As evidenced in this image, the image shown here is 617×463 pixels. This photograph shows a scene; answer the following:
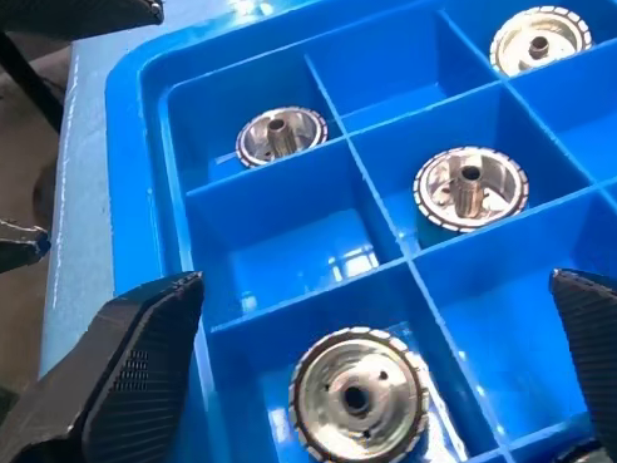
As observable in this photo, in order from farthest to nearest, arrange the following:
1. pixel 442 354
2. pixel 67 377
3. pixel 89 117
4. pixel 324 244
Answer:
pixel 89 117, pixel 324 244, pixel 442 354, pixel 67 377

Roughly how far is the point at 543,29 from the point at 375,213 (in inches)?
3.99

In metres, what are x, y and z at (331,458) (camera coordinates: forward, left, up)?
(0.124, -0.006, -0.057)

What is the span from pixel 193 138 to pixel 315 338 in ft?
0.315

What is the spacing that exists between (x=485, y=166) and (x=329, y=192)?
0.053m

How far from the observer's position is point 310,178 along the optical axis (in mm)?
168

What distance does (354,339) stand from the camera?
13.8 cm

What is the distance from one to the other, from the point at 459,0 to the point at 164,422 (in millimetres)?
178

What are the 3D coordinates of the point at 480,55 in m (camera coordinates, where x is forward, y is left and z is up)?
(0.173, -0.061, 0.062)

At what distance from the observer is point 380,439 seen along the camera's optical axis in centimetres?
12.5

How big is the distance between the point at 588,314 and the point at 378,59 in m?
0.137

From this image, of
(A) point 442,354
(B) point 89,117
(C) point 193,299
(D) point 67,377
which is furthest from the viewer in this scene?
(B) point 89,117

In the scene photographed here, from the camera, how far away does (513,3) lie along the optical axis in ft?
0.625

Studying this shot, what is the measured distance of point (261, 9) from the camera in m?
0.181

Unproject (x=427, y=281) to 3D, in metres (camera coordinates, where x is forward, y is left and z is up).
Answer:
(0.143, -0.034, -0.014)

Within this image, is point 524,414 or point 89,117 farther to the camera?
point 89,117

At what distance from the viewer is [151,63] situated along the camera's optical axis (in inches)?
6.94

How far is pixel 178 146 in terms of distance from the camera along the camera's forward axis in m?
0.175

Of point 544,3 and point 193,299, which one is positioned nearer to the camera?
point 193,299

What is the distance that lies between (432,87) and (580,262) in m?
0.098

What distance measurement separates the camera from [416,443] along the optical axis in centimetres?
13.5

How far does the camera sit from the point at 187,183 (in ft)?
0.549

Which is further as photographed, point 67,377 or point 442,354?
point 442,354
